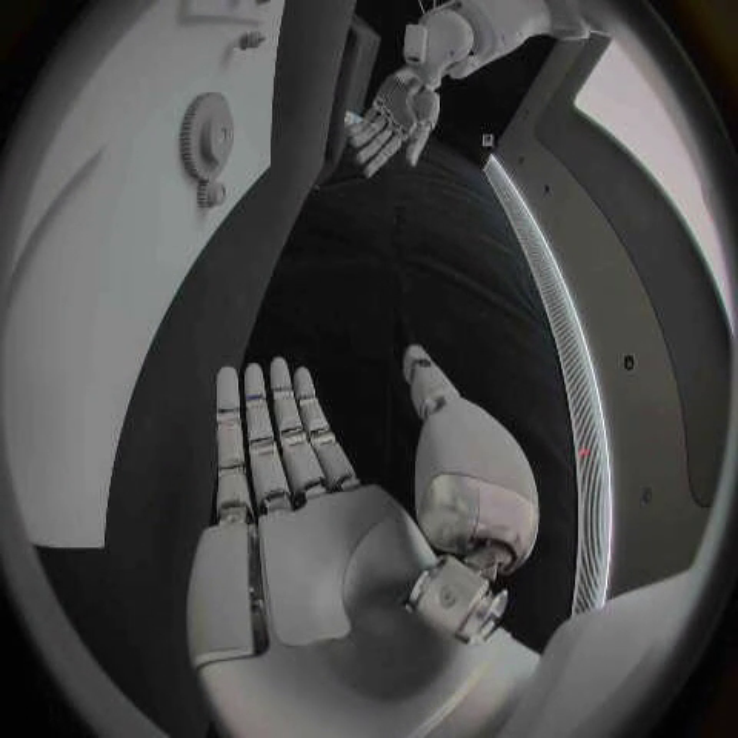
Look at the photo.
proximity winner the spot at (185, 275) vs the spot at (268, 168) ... The spot at (185, 275).
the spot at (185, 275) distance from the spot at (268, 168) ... 200 millimeters.
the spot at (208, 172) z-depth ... 104 millimeters.
